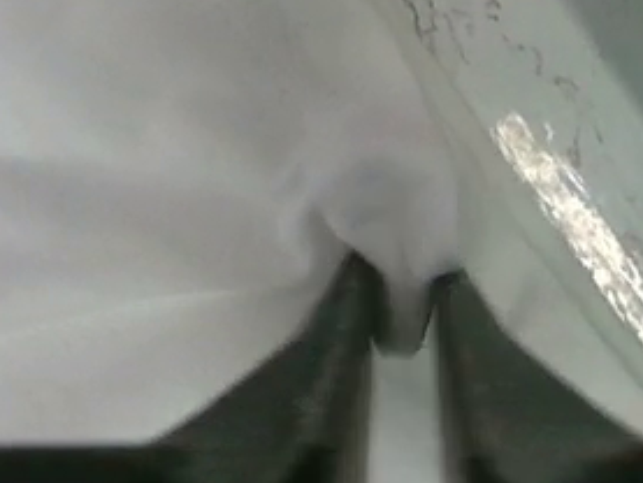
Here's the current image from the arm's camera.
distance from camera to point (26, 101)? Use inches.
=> 5.9
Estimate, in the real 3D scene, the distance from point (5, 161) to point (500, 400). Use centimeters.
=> 9.4
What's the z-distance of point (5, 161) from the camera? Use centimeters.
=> 15.1
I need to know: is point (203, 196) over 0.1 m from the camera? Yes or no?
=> yes
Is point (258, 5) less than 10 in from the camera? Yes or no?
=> yes
